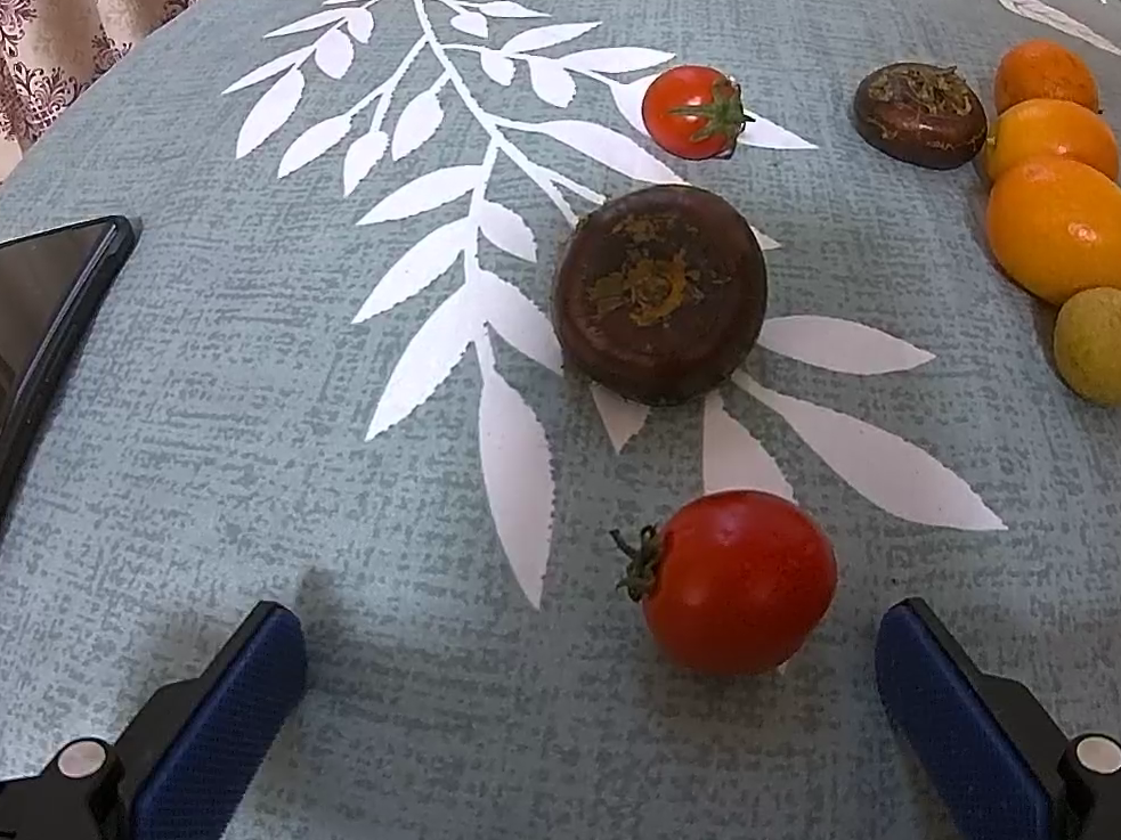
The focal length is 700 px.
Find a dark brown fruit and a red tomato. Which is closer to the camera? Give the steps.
Dark brown fruit: pixel (664, 280), depth ~ 12.6 cm
Red tomato: pixel (696, 115), depth ~ 17.1 cm
Depths: 12.6 < 17.1
Closer to the camera: dark brown fruit
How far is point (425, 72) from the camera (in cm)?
21.7
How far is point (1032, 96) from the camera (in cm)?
16.9
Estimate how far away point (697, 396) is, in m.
0.14
